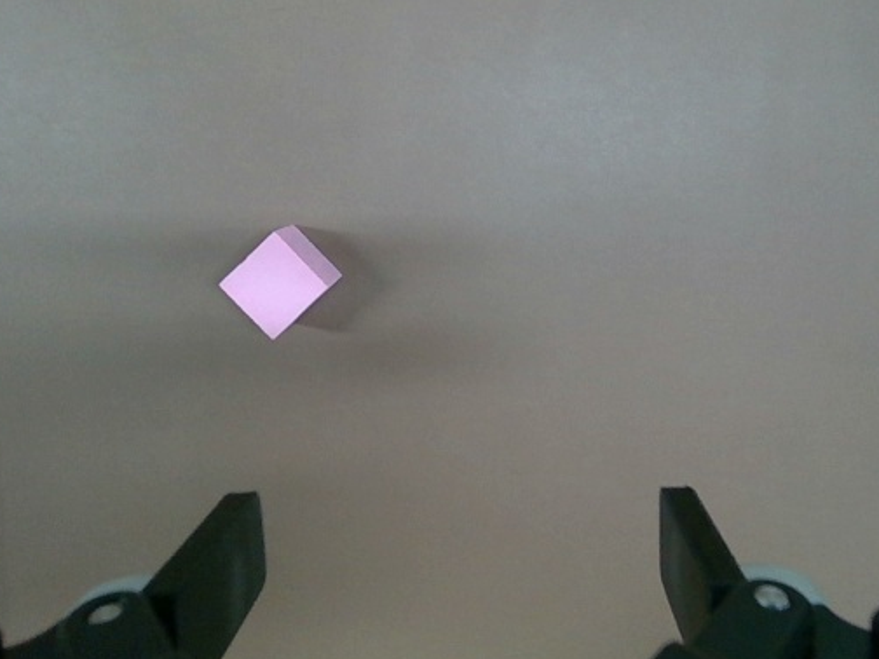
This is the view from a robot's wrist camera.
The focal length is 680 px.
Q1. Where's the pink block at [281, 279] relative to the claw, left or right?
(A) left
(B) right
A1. (A) left

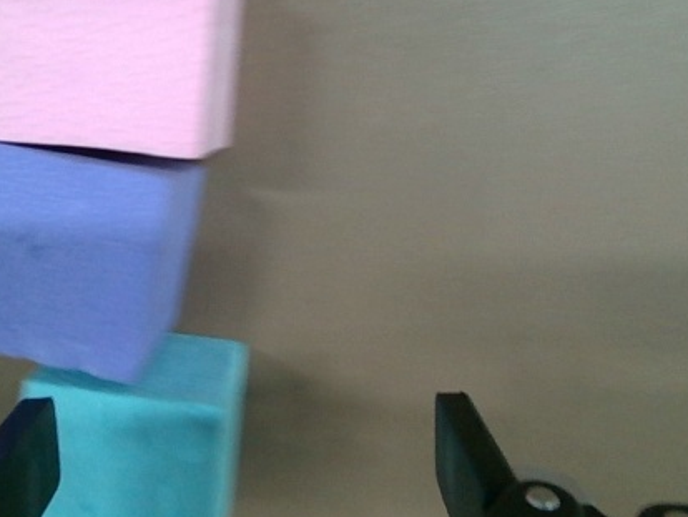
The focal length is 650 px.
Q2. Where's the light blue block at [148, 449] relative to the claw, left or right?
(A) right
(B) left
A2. (B) left

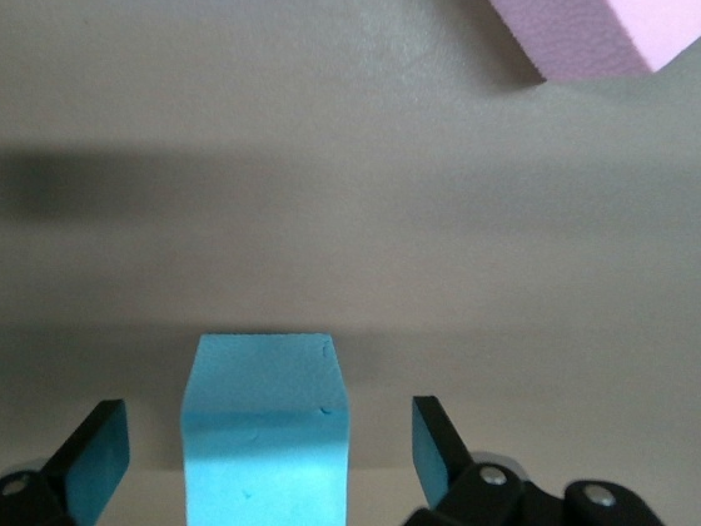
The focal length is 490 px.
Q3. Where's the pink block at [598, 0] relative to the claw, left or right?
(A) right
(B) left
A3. (A) right

